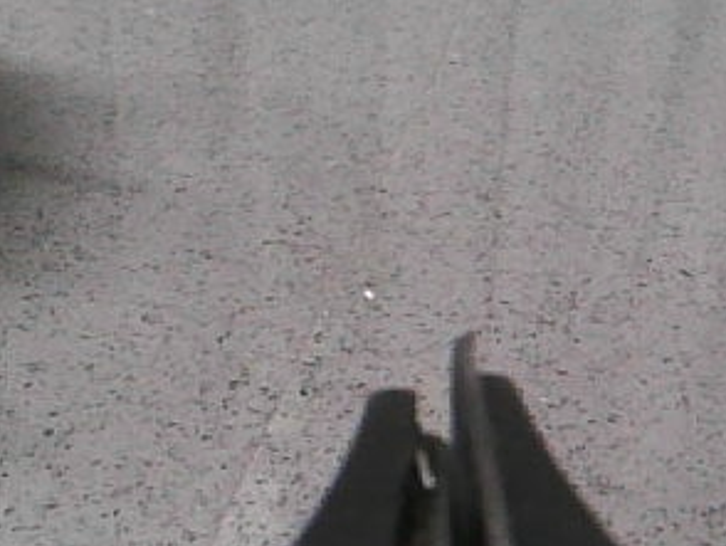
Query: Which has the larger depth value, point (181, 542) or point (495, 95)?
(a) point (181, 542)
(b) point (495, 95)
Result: b
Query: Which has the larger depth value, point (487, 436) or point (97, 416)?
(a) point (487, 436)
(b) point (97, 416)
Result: b
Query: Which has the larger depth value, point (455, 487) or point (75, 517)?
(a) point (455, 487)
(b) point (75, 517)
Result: b
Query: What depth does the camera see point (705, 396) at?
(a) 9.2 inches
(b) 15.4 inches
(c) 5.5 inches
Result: b
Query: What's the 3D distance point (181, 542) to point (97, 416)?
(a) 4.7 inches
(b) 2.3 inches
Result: b
